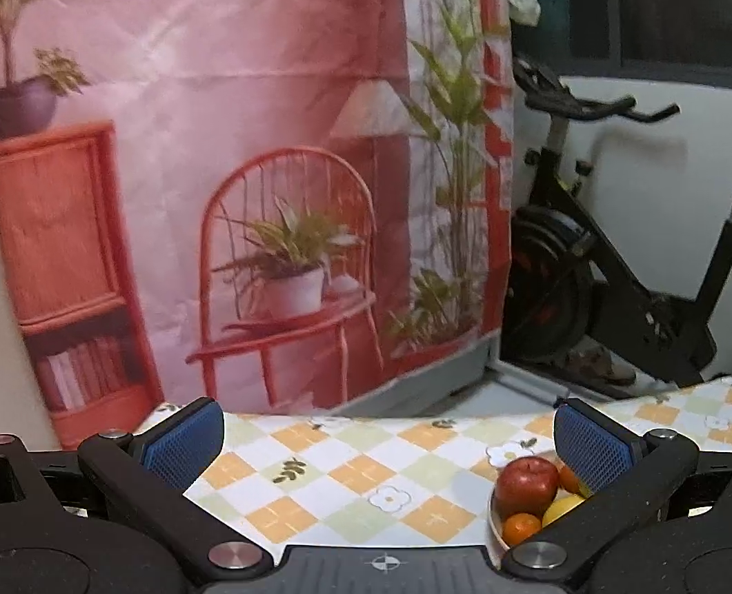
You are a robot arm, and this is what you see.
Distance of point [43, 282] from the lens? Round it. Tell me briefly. It's 70 cm away.
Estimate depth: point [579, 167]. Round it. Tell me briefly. Approximately 132 cm.
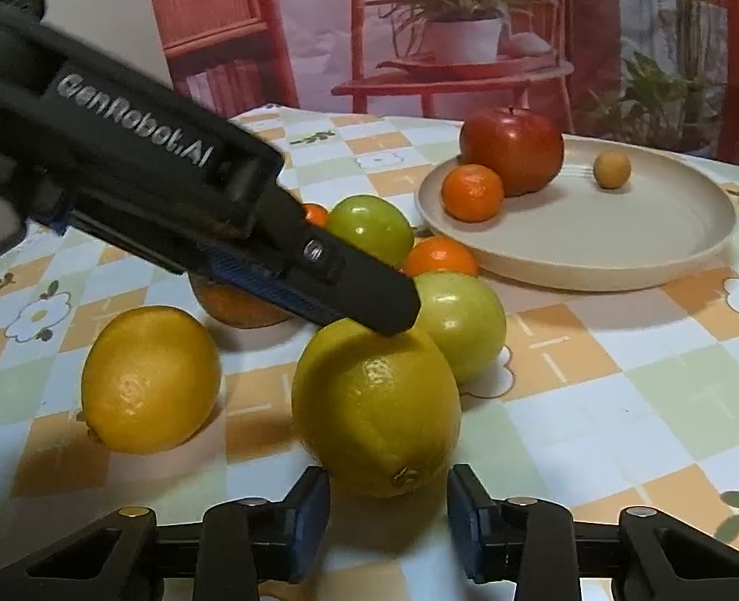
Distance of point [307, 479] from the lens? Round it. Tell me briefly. It's 12 cm away.
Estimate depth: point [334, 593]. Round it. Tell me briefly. Approximately 15 cm.
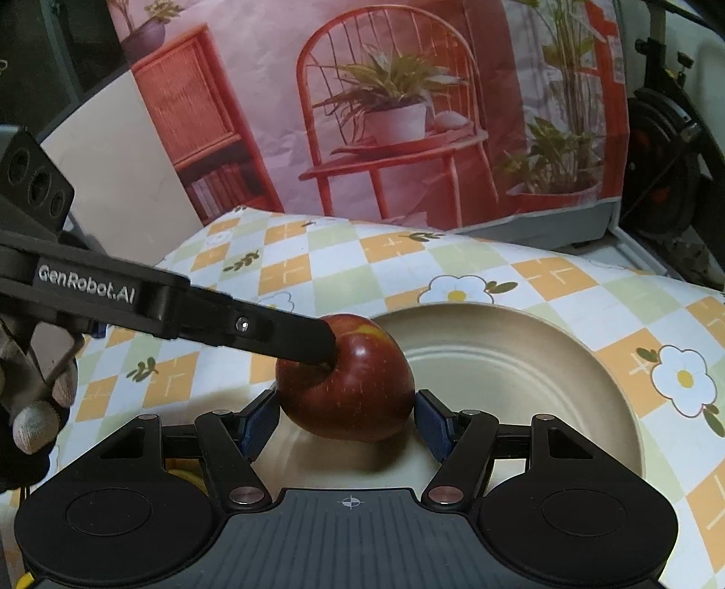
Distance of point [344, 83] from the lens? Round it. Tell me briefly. It's 60 cm away.
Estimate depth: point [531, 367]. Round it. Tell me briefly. Approximately 17 cm.
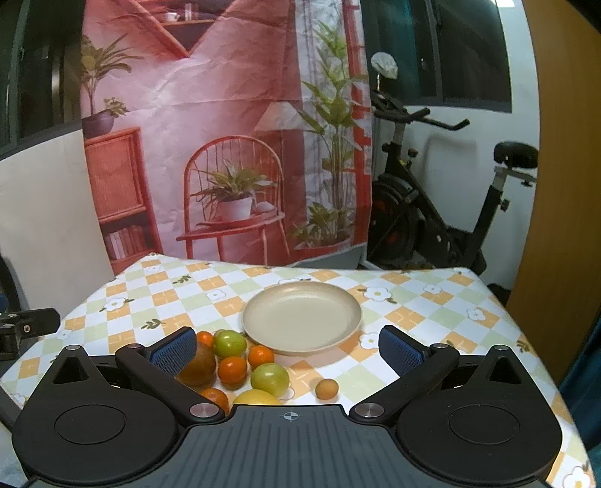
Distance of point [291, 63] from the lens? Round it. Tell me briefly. It's 94 cm away.
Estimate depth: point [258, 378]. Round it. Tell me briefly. Approximately 32 cm.
